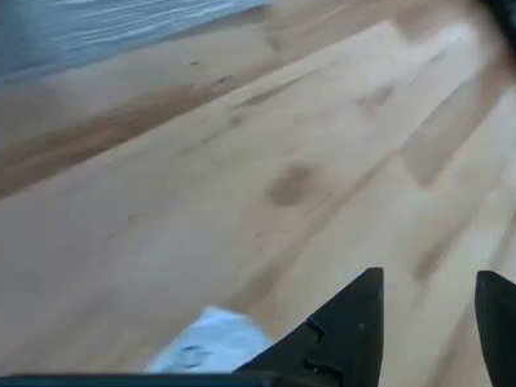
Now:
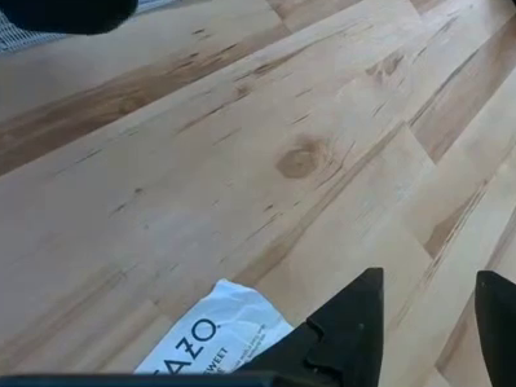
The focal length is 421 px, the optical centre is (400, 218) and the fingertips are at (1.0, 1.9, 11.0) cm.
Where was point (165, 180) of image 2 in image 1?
[160, 207]
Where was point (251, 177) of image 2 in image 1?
[243, 205]
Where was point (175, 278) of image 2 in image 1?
[165, 304]
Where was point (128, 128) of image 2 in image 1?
[125, 156]
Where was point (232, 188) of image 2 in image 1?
[223, 216]
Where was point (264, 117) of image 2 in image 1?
[257, 145]
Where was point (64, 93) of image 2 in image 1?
[62, 122]
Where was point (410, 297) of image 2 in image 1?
[398, 323]
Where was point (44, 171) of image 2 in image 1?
[43, 196]
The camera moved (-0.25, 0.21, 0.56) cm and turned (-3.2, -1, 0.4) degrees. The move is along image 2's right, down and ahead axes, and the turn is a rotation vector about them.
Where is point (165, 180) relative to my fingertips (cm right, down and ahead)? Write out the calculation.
In image 1: (160, 207)
Lens distortion: small
With the camera's turn undone = (160, 207) rotated by (3.2, 1, -0.4) degrees = (169, 185)
Shift in y = 185 − 180 = 5 px, too small to triangulate
Estimated depth ≈ 19.7 cm
Right of the camera = (x − centre x) × depth / focal length = (165 − 400) × 19.7 / 421 = -11.0 cm
Down from the camera = (y − centre y) × depth / focal length = (180 − 218) × 19.7 / 421 = -1.8 cm
Offset = (right, down, depth) − fingertips = (-11.0, -1.8, 19.7) − (1.0, 1.9, 11.0) = (-12.0, -3.7, 8.7) cm
Would the fingertips close on that exact spot? no
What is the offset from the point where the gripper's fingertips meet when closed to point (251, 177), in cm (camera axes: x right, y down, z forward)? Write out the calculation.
In image 1: (243, 205)
Lens distortion: small
With the camera's turn undone = (243, 205) rotated by (3.2, 1, -0.4) degrees = (251, 183)
Shift in y = 183 − 177 = 6 px, too small to triangulate
Estimated depth ≈ 22.6 cm
Right of the camera = (x − centre x) × depth / focal length = (251 − 400) × 22.6 / 421 = -8.0 cm
Down from the camera = (y − centre y) × depth / focal length = (177 − 218) × 22.6 / 421 = -2.2 cm
Offset = (right, down, depth) − fingertips = (-8.0, -2.2, 22.6) − (1.0, 1.9, 11.0) = (-9.0, -4.1, 11.6) cm
Would the fingertips close on that exact spot? no
